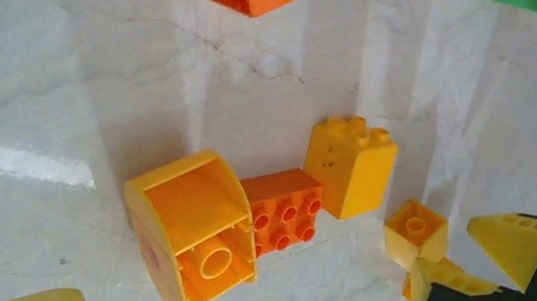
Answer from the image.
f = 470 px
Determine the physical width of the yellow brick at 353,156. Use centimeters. Looks like 4.4 cm.
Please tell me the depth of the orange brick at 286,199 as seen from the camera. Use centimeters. About 21.5 cm from the camera.
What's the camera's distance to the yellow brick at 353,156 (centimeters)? Roughly 21.9 cm from the viewpoint.
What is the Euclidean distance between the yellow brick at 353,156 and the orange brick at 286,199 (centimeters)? It's about 3.7 cm.
